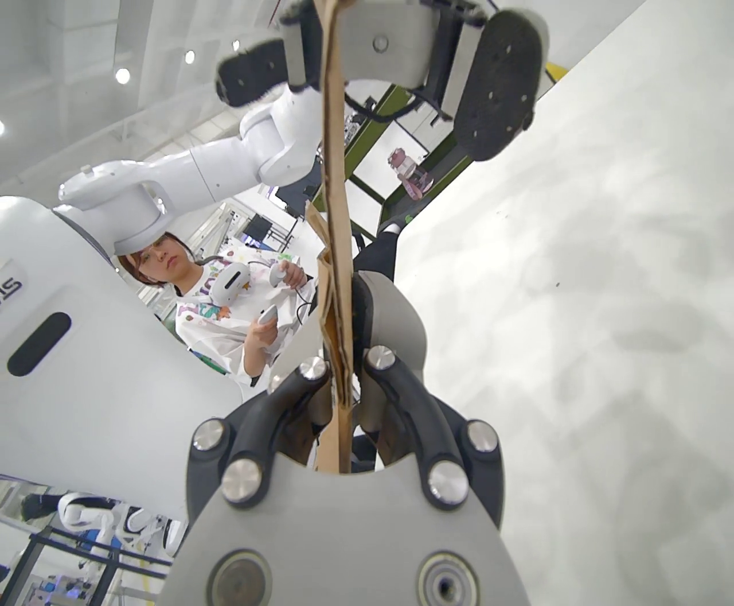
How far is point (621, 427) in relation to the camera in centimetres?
17.5

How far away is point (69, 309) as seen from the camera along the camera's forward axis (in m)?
0.27

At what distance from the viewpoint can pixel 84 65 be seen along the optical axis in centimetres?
324.1

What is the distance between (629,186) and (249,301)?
908mm

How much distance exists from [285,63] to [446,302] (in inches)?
13.49

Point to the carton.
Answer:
(336, 229)

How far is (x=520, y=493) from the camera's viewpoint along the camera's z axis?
20.7cm

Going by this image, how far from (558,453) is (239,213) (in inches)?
234.76

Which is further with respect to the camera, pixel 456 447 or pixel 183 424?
pixel 183 424

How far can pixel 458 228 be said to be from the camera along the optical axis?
47.1cm

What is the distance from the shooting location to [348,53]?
5.55 inches

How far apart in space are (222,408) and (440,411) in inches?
17.08

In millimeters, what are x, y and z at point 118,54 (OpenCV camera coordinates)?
(-3501, -3344, 3525)

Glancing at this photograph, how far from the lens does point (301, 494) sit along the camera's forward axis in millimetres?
56

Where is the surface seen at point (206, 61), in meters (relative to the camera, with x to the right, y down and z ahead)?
(-2.848, -4.138, 4.753)

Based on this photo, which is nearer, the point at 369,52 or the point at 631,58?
the point at 369,52

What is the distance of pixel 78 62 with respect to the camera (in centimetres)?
316.0

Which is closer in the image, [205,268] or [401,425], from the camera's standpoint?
[401,425]
